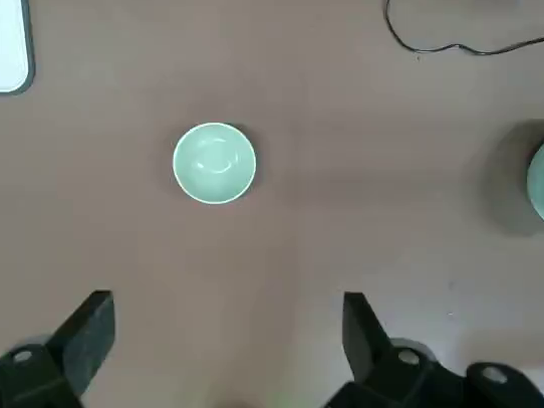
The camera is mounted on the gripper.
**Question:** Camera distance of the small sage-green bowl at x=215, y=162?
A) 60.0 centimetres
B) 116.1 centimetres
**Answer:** A) 60.0 centimetres

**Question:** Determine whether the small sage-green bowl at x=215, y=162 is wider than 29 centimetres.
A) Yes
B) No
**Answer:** B) No

